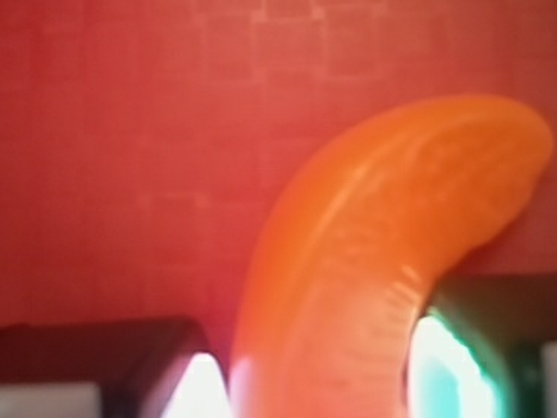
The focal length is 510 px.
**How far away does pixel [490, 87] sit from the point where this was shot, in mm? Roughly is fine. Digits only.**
64

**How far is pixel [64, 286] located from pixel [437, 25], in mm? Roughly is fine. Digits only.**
62

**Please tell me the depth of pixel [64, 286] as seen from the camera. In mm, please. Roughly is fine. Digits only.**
72

